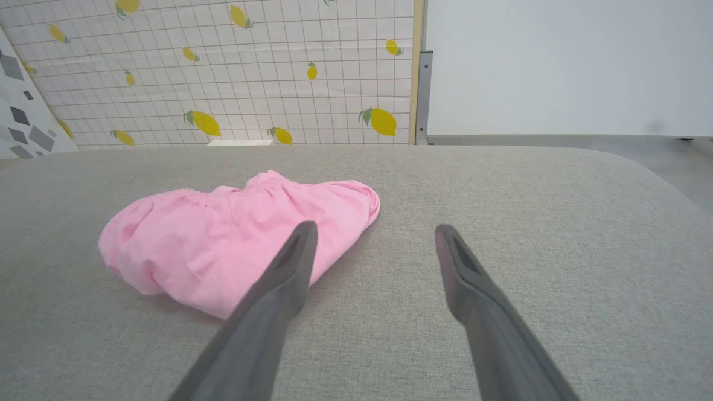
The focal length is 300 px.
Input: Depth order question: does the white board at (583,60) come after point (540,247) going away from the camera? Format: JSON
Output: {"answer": true}
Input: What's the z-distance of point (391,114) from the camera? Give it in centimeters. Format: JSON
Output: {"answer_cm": 91.6}
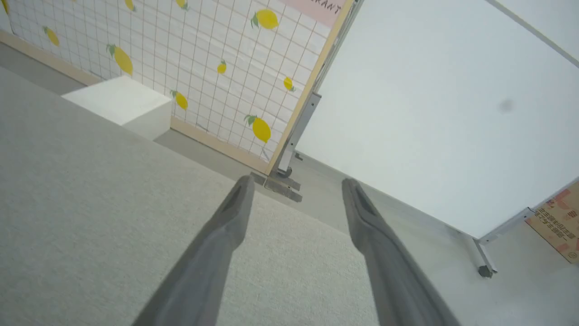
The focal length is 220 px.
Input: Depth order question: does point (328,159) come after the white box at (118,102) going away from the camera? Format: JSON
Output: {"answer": true}
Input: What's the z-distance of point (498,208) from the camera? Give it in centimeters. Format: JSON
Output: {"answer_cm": 102.4}
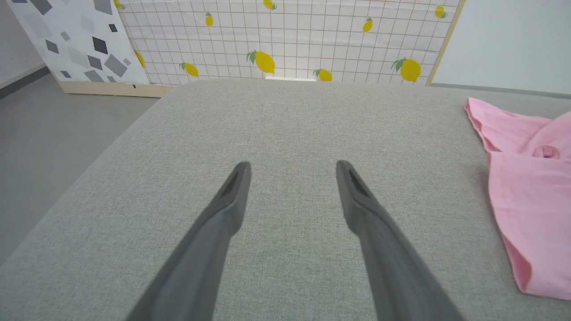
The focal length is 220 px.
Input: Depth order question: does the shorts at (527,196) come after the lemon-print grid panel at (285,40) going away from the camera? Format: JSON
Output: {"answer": false}
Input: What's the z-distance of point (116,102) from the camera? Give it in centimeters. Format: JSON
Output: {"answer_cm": 109.3}
